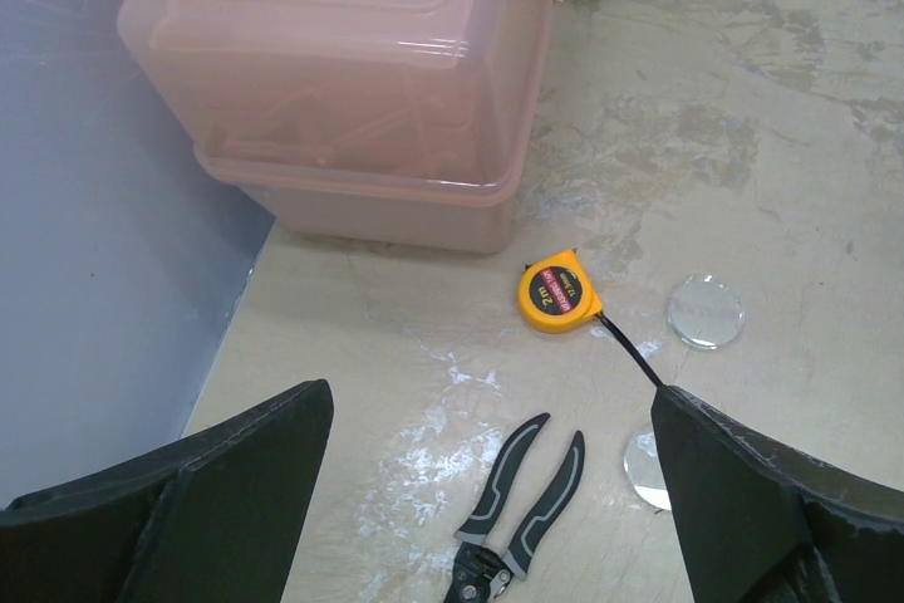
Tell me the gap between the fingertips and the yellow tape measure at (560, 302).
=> around 10.5 in
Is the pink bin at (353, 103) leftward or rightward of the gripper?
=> left
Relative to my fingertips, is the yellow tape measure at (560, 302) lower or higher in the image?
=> higher
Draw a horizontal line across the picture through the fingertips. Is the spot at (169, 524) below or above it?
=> below
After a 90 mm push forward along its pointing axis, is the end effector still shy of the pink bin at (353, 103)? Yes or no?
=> yes
